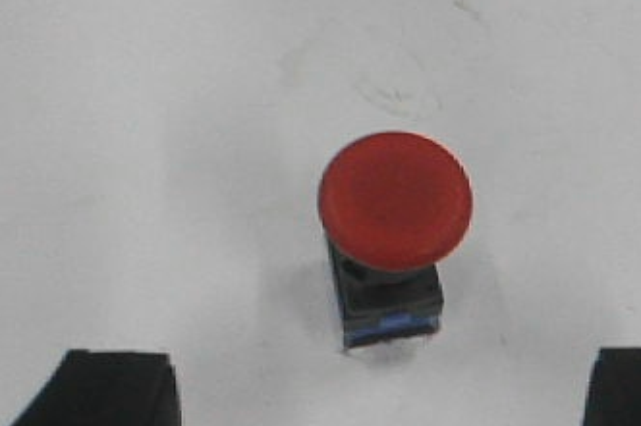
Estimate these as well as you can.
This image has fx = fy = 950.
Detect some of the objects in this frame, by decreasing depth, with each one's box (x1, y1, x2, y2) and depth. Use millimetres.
- black block: [328, 241, 444, 347], 270 mm
- red ball: [319, 131, 473, 272], 234 mm

